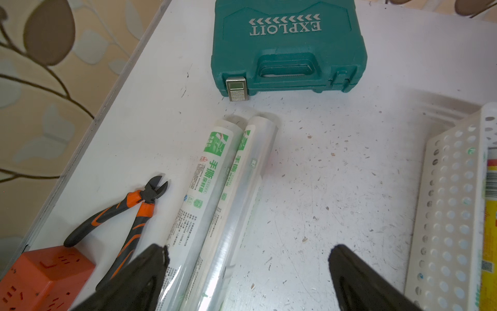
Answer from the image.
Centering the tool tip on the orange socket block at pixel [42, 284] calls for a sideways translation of 236 mm left.
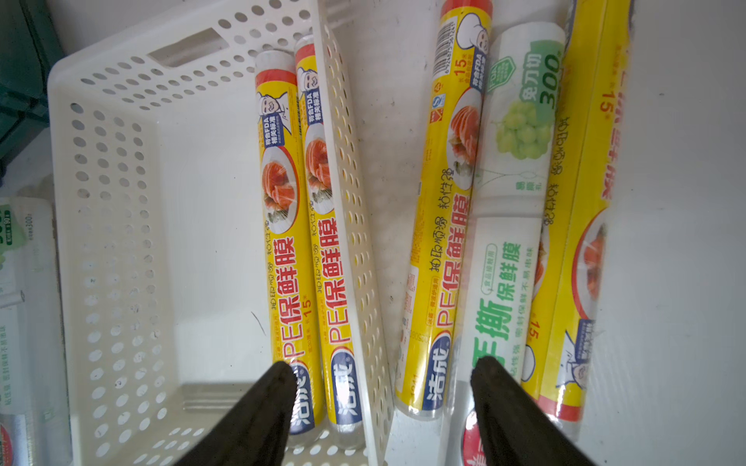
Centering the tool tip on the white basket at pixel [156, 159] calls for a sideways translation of 245 mm left.
